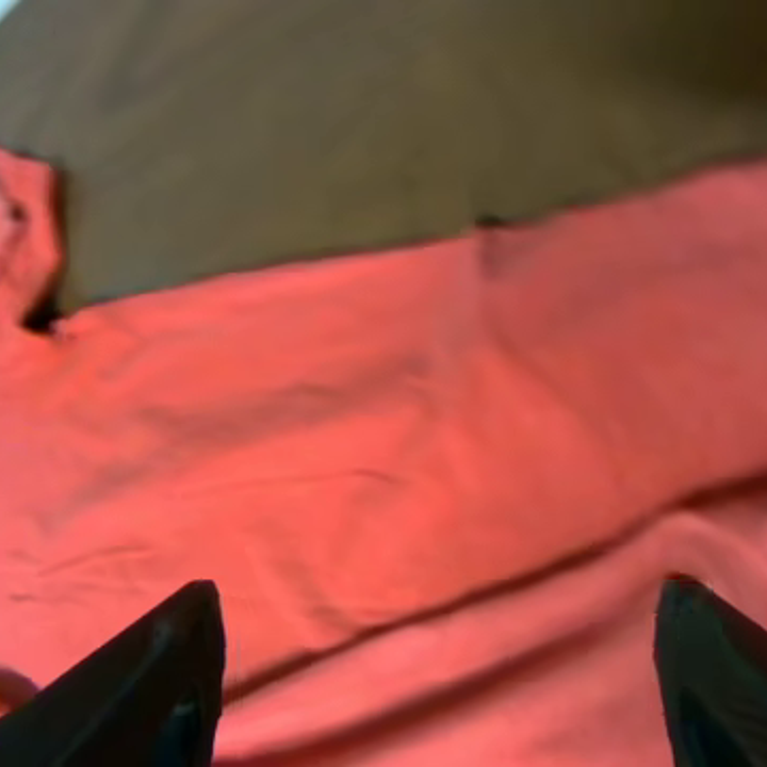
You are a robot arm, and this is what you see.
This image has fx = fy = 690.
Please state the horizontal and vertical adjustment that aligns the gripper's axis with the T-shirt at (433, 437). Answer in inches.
0.1 left and 3.1 down

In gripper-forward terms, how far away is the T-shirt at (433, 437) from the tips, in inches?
7.6

